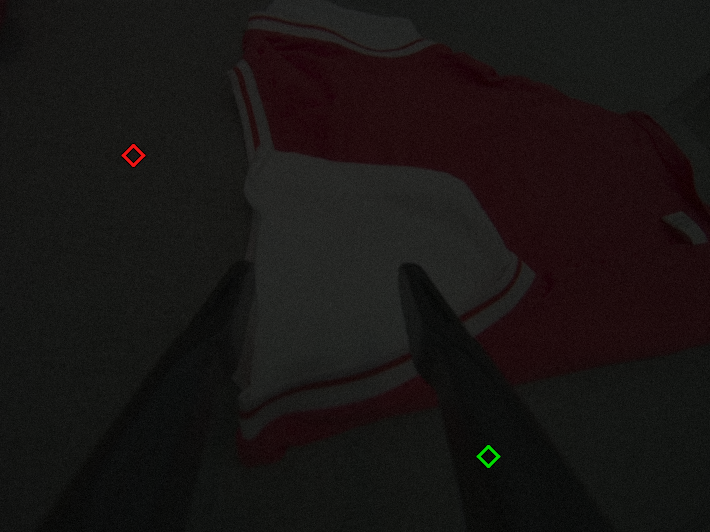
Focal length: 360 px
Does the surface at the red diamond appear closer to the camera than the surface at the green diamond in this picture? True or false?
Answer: False
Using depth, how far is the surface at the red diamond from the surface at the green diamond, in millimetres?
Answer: 178 mm
